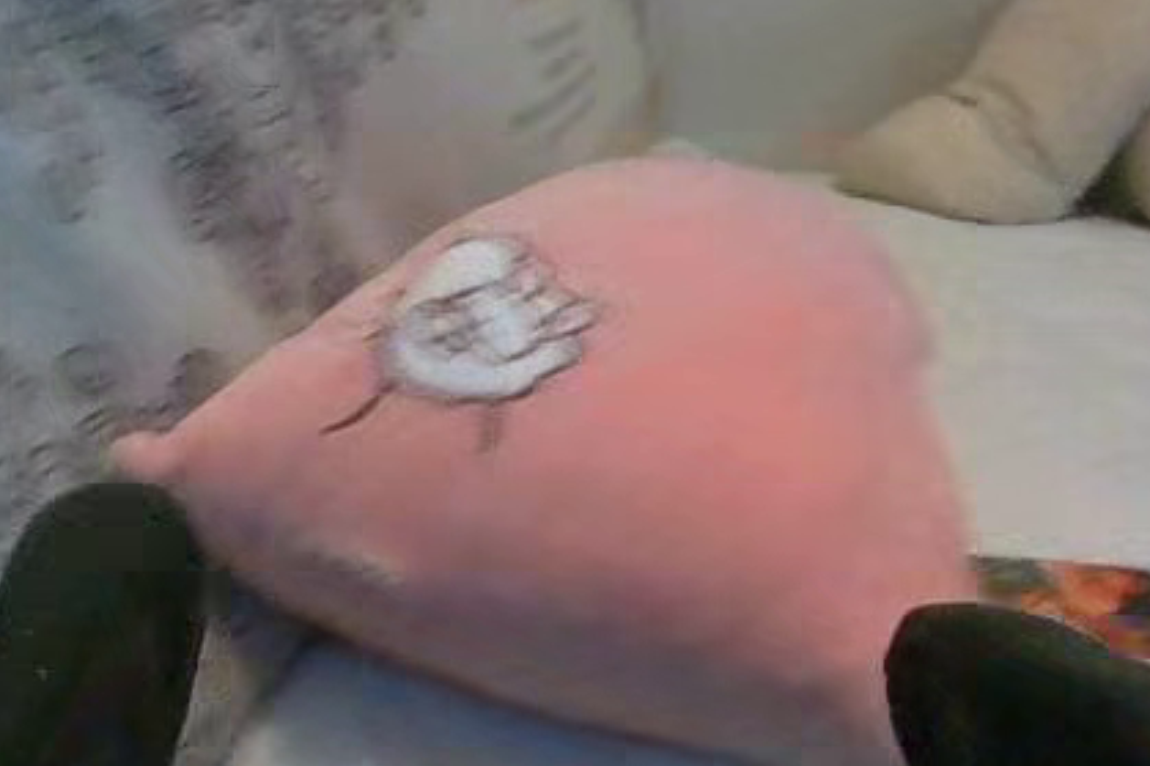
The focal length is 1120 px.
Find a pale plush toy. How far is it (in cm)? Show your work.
Pixel: (605, 465)
Edge pixels: (273, 354), (960, 515)
Apparent span = sqrt((960 - 273)^2 + (515 - 354)^2) = 706 px
Physical span: about 23.3 cm
Distance from the camera = focal length * physical span / apparent span = 1120 * 23.3 / 706 = 37.0 cm
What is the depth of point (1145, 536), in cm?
56.9
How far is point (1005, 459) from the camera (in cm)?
63.7
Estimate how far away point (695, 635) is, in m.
0.33
